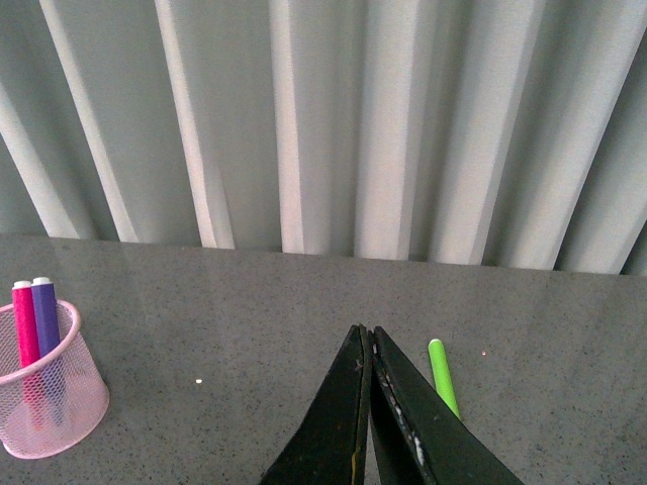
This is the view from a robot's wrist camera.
which farther the spot at pixel (337, 271) or the spot at pixel (563, 18)	the spot at pixel (337, 271)
camera depth of the spot at pixel (0, 233)	645 mm
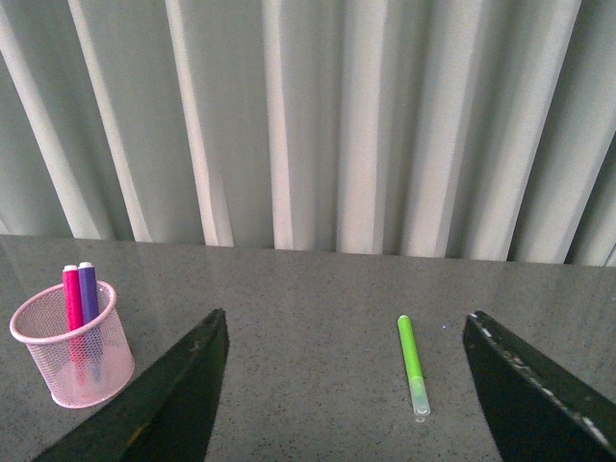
which farther the spot at pixel (336, 95) or the spot at pixel (499, 392)	the spot at pixel (336, 95)
camera depth of the spot at pixel (362, 182)	586 mm
